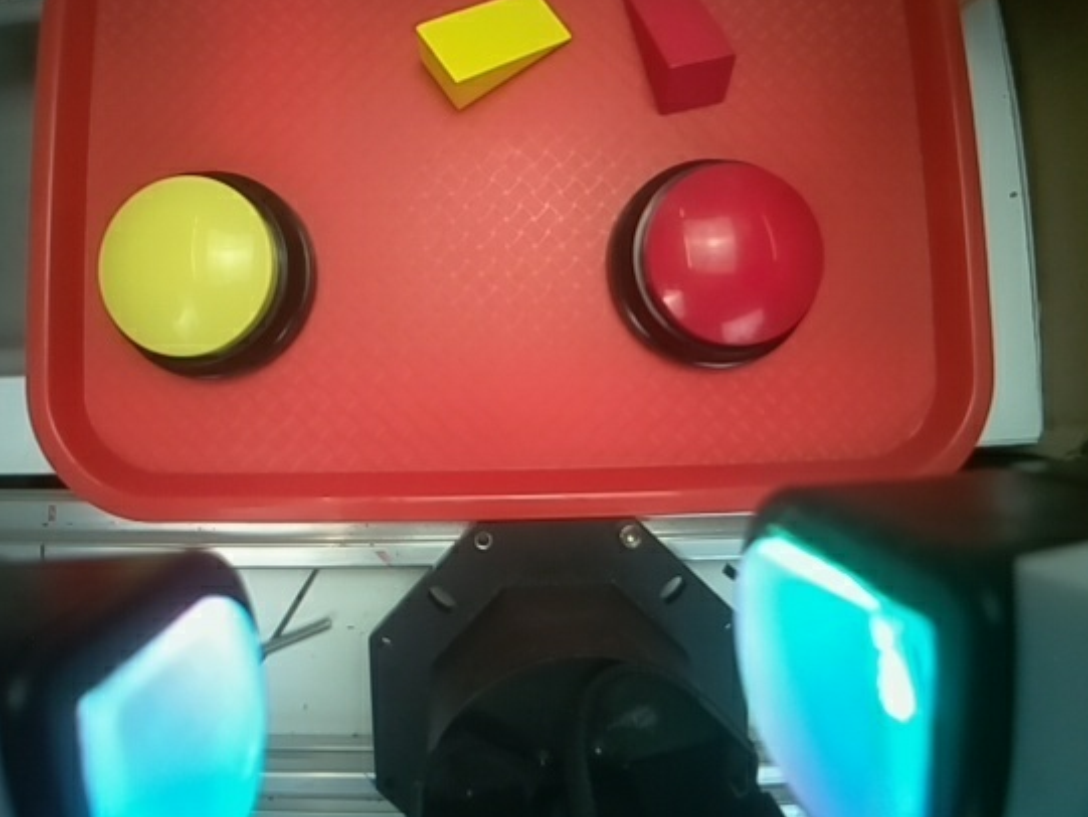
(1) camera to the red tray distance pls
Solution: 283 mm.
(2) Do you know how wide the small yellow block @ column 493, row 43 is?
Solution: 34 mm.
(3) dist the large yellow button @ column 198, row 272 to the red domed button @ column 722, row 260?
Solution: 202 mm.
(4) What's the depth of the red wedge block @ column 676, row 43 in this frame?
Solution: 272 mm.
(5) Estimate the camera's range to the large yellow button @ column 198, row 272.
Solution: 252 mm.
